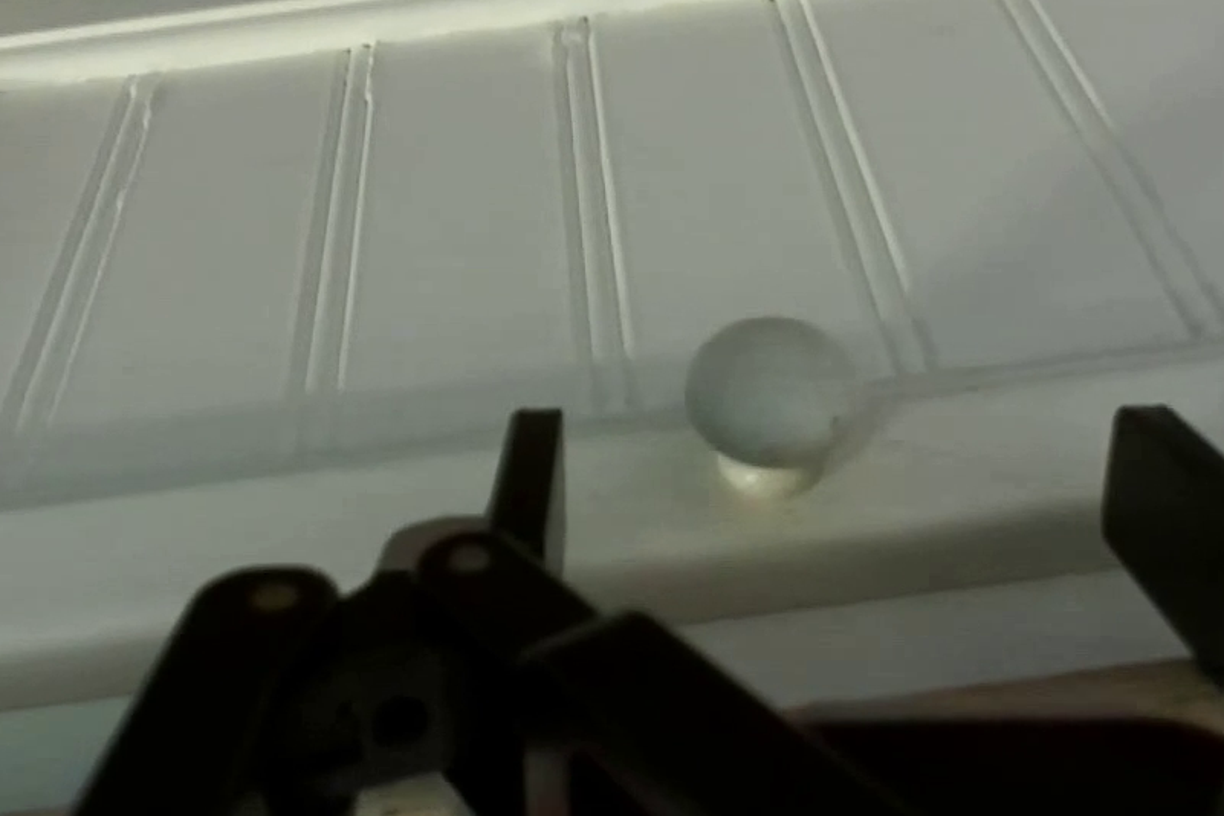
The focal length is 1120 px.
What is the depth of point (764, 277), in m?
0.23
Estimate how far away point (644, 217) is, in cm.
24.0
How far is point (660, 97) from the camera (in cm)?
26.8
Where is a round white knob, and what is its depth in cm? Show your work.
Location: (775, 398)
Endpoints: (732, 325), (820, 473)
Size in the image = sqrt((820 - 732)^2 + (473 - 325)^2) = 172 px
Real size: about 2.7 cm
Distance = focal length * real size / size in the image = 1120 * 2.7 / 172 = 17.6 cm
